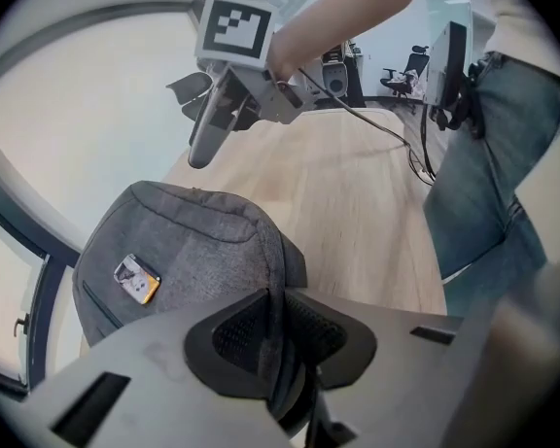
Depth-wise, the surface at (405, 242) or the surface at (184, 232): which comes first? It looks like the surface at (405, 242) is nearer.
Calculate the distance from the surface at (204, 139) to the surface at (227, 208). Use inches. Looks like 3.6 in.
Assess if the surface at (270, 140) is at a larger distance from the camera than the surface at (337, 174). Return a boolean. True
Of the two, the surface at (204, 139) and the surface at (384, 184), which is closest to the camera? That's the surface at (204, 139).
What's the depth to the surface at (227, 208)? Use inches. Roughly 7.1 in from the viewpoint.
